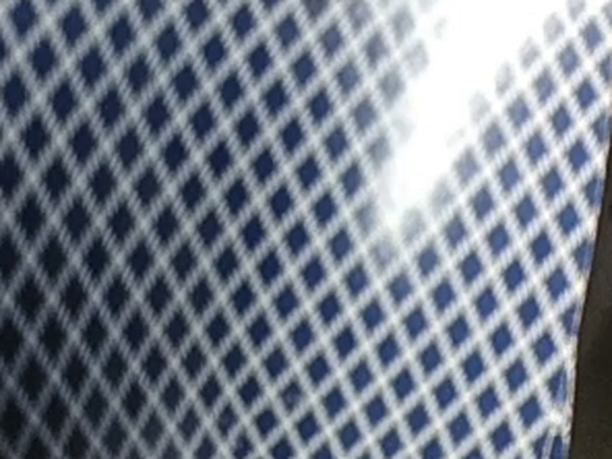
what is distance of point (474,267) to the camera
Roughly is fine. 0.06 m
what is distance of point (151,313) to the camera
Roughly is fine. 0.06 m
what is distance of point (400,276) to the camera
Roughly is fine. 0.06 m
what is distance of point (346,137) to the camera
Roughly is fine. 0.06 m
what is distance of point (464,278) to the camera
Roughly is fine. 0.06 m
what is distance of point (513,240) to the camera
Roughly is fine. 0.06 m
